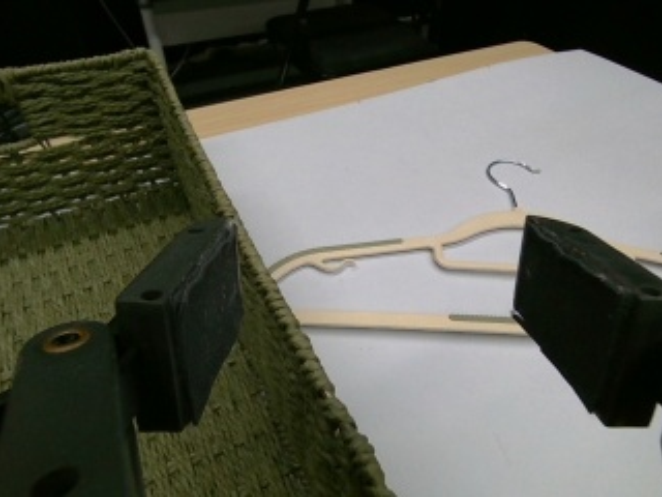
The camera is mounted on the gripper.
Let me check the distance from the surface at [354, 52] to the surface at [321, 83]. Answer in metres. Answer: approx. 0.644 metres
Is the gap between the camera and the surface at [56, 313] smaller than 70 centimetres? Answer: yep
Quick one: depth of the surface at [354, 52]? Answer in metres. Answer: approx. 1.168 metres
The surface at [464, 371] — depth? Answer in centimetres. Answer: approx. 27.0 centimetres
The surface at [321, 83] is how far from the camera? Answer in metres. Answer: approx. 0.598 metres
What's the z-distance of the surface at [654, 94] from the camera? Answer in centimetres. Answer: approx. 55.7 centimetres
